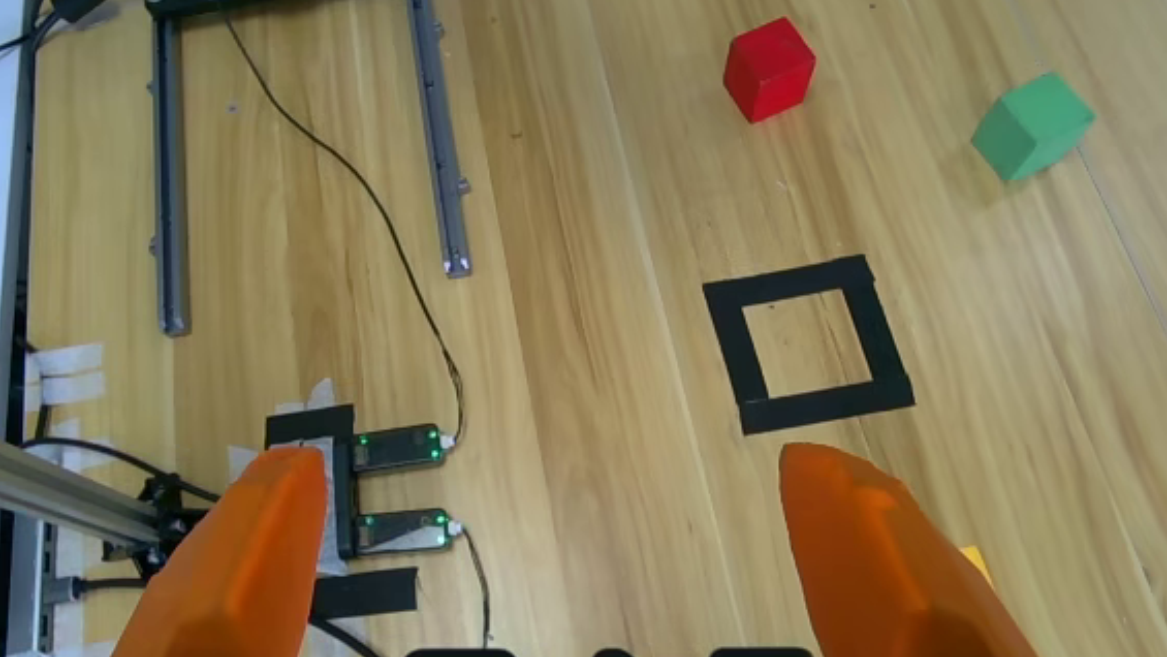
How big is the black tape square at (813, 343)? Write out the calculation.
True size ≈ 10.0 cm
Endpoints: (726, 361), (888, 329)
Apparent size = √((888 − 726)² + (361 − 329)²) = 165 px
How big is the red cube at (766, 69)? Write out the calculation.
True size ≈ 5.5 cm
Endpoints: (728, 86), (812, 51)
Apparent size = √((812 − 728)² + (86 − 51)²) = 91 px
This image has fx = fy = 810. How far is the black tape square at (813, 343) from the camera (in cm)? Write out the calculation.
Distance = focal length × true size / apparent size = 810 × 10.0 / 165 = 49.1 cm
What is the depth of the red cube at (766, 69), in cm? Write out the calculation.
Distance = focal length × true size / apparent size = 810 × 5.5 / 91 = 49.0 cm
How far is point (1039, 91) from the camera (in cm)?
48.3
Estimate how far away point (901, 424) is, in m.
0.468
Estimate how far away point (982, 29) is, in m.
0.549
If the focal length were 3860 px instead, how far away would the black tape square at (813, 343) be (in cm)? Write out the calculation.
Distance = focal length × true size / apparent size = 3860 × 10.0 / 165 = 233.9 cm
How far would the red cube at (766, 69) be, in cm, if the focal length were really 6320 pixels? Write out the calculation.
Distance = focal length × true size / apparent size = 6320 × 5.5 / 91 = 382.0 cm
